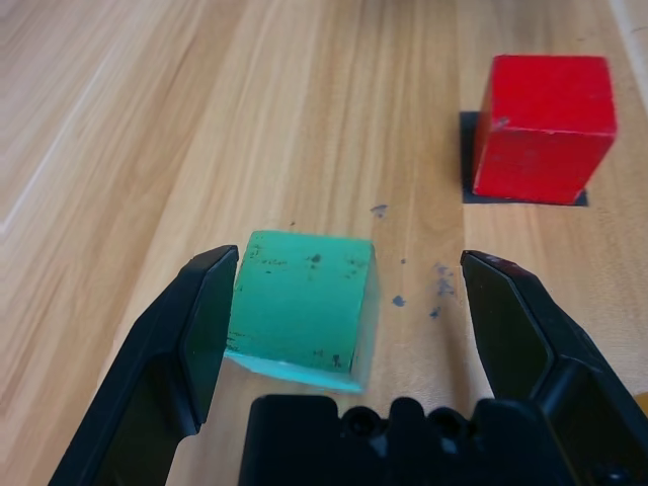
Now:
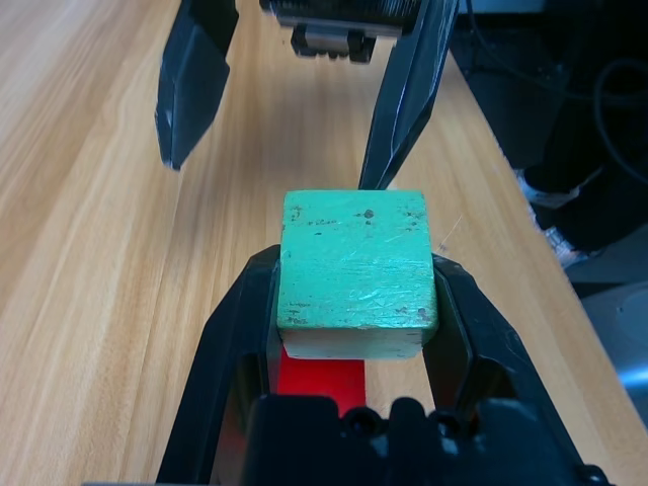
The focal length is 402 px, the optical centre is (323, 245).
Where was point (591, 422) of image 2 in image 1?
out of view
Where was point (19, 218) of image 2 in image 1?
[216, 20]
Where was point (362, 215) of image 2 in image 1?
moved
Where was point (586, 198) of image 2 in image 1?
out of view
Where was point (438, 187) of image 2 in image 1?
out of view
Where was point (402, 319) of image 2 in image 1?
moved
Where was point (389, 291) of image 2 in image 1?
moved
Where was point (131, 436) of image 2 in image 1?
[331, 176]
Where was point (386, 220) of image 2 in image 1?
moved
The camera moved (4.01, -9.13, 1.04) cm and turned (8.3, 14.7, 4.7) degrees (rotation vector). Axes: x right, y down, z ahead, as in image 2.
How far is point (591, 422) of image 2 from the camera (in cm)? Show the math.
In image 1: out of view, so can't triangulate
Estimated depth ≈ 19.3 cm
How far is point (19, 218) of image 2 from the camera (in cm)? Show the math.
In image 1: (216, 20)
Lens distortion: small
Corrected for the turn = (216, 20) rotated by (-8.3, -14.7, -4.7) degrees = (90, 85)
Disparity in y = 85 − 218 = -133 px
Pixels from centre = 85 − 245 = -160 px
Depth = (focal length × move down − pixels from centre × move ahead) ÷ disparity = (402 × (-9.13) − (-160) × 1.04) ÷ (-133) = (-3670.26 − (-166.4)) ÷ (-133) = -3503.86 ÷ (-133) = 26.3 cm
